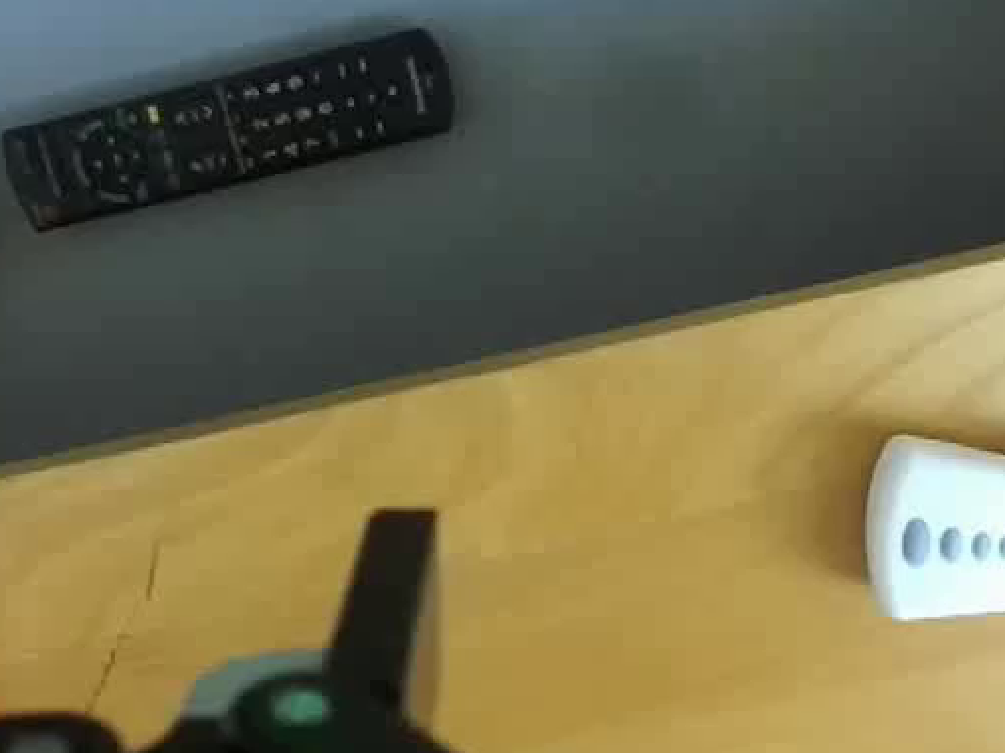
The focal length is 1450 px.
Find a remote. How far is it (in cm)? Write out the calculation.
Location: (143, 151)
Opposite edges: (14, 184), (448, 76)
Apparent size = √((448 − 14)² + (184 − 76)²) = 447 px
Real size ≈ 21.1 cm
Depth = focal length × real size / apparent size = 1450 × 21.1 / 447 = 68.4 cm
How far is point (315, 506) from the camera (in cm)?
51.2
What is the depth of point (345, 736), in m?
0.112
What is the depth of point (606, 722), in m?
0.533
